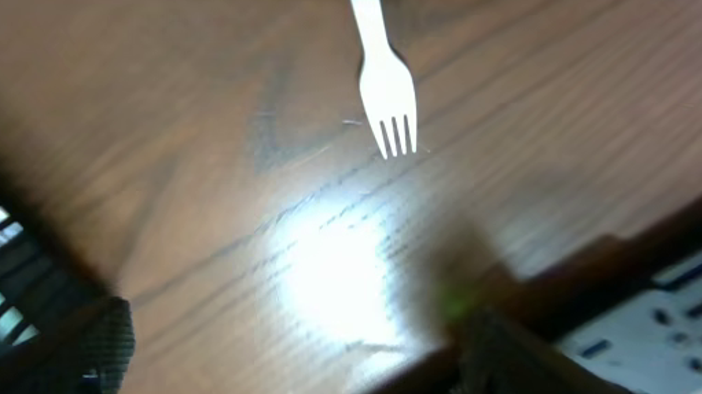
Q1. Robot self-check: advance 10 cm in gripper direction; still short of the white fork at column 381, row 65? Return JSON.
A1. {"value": true}

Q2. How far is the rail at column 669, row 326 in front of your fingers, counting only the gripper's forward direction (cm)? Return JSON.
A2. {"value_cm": 9.0}

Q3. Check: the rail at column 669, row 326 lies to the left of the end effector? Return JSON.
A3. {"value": false}

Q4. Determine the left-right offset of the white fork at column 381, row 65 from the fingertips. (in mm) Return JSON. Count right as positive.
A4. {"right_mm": 43}

